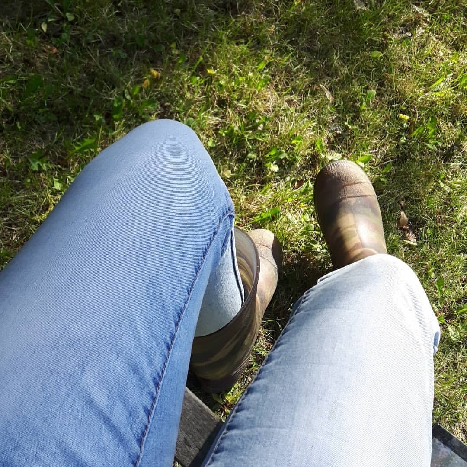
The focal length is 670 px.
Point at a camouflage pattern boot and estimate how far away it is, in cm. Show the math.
Position in the image: (246, 325)
Edge pixels: (209, 391), (271, 232)
Apparent size = √((271 − 209)² + (391 − 232)²) = 171 px
Actual size ≈ 28.0 cm
Distance from the camera = focal length × actual size / apparent size = 670 × 28.0 / 171 = 109.7 cm
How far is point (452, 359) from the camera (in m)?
1.282
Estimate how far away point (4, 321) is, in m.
0.738
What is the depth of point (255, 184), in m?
1.353
